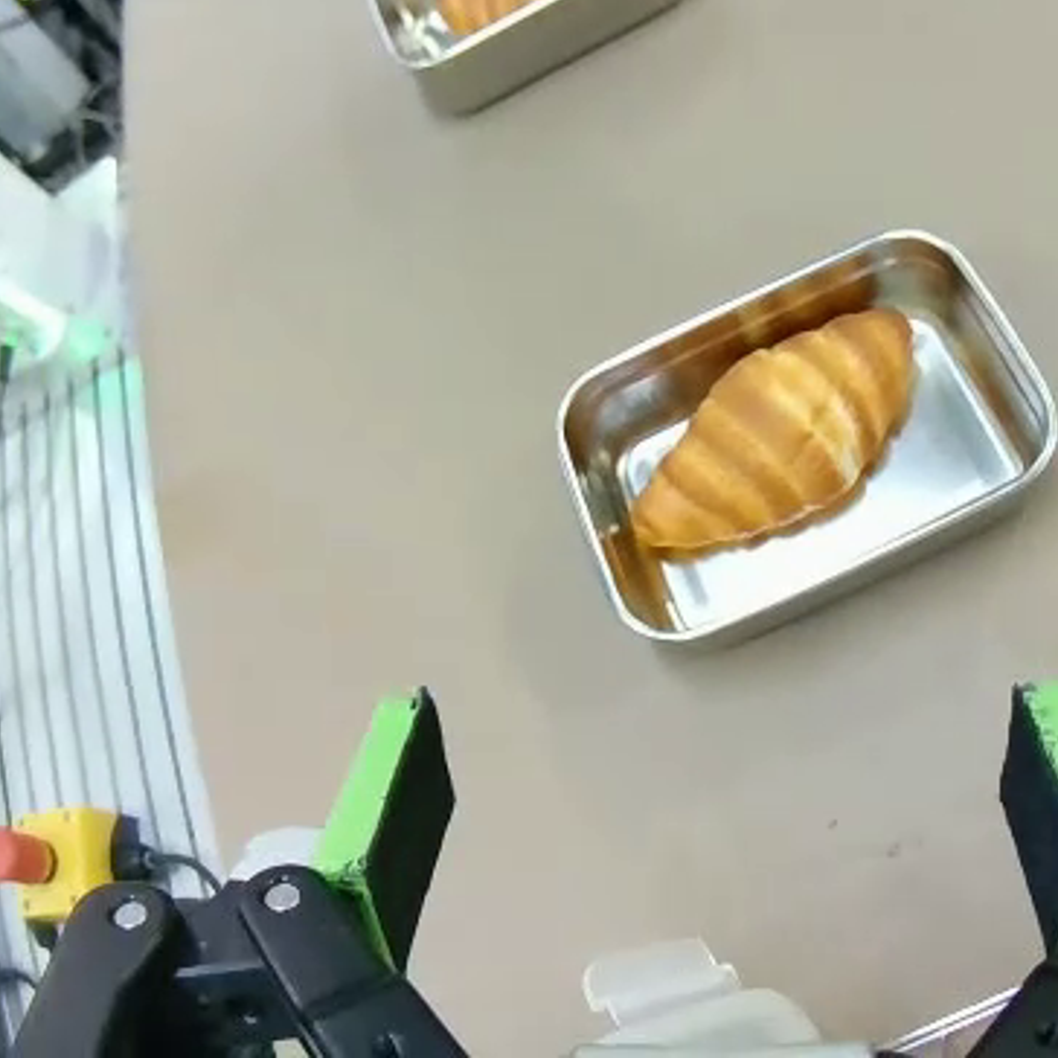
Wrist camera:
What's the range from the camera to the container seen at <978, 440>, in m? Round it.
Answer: 0.43m
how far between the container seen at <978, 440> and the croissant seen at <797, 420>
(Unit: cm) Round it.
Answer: 8cm
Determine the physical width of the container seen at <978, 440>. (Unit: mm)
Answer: 126mm
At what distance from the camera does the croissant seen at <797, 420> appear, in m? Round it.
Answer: 0.42m
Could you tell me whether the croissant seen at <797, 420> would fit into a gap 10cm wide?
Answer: yes
